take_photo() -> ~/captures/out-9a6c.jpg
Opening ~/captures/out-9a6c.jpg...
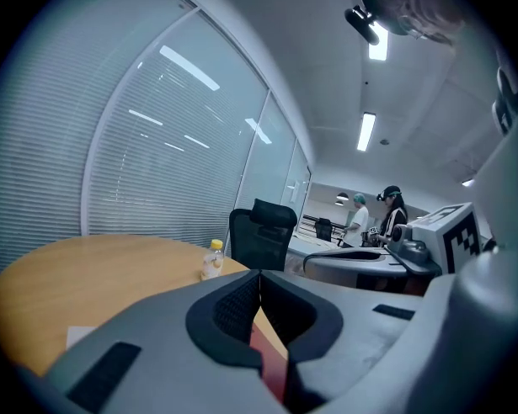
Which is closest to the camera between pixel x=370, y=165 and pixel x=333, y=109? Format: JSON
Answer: {"value": "pixel x=333, y=109"}
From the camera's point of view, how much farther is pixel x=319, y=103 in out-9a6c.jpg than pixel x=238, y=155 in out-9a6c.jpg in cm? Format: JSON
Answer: {"value_cm": 103}
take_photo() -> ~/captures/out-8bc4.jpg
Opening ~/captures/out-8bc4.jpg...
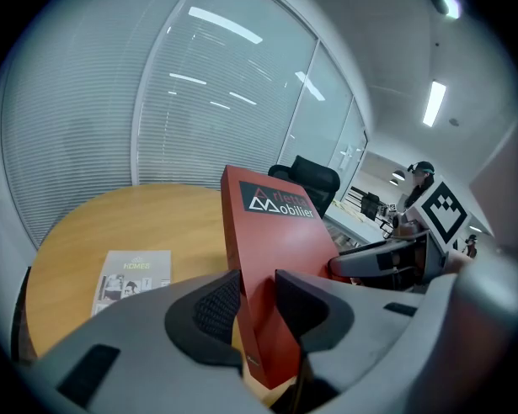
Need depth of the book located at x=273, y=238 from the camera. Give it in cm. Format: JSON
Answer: {"value_cm": 14}
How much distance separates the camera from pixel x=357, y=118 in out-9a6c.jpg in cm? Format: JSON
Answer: {"value_cm": 206}
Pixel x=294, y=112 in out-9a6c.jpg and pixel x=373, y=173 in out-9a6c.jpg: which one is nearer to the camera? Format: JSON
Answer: {"value": "pixel x=294, y=112 in out-9a6c.jpg"}
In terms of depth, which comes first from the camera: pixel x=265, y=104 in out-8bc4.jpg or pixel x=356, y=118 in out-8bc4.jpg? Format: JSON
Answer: {"value": "pixel x=265, y=104 in out-8bc4.jpg"}
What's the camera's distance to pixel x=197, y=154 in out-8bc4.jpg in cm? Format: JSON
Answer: {"value_cm": 75}
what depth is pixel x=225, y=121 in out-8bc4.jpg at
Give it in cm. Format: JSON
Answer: {"value_cm": 73}
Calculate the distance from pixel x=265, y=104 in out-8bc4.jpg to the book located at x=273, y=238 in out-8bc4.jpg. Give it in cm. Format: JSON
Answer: {"value_cm": 104}
